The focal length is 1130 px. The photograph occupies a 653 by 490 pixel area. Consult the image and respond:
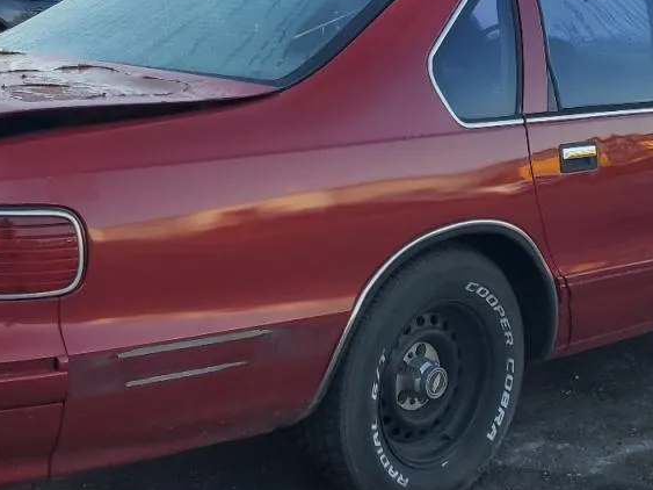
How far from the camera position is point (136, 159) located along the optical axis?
2319mm

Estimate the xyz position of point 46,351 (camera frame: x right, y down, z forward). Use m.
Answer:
(-0.55, 0.21, 2.21)

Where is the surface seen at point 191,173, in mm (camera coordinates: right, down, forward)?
(-286, -151, 2389)

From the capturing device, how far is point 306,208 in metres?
2.57

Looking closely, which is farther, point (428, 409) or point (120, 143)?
point (428, 409)

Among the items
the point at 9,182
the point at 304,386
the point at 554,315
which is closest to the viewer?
the point at 9,182

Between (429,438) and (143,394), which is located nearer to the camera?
(143,394)

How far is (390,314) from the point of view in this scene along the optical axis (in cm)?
280

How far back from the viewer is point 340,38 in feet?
9.25

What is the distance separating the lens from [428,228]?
2835 mm

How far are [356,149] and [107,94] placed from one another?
1.96 feet

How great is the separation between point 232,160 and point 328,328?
1.58 feet

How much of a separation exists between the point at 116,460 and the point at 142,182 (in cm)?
61

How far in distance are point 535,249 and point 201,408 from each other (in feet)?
3.66

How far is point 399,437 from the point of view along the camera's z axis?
3038 millimetres

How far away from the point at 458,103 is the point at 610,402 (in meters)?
1.49

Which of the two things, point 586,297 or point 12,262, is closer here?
point 12,262

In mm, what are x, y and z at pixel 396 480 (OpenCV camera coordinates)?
(181, 614, 2942)

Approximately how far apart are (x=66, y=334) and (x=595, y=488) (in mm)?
1716

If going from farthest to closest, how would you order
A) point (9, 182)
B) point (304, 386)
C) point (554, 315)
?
point (554, 315), point (304, 386), point (9, 182)

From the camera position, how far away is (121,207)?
2.28m

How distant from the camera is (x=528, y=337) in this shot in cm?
334

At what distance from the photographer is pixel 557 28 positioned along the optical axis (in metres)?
3.31
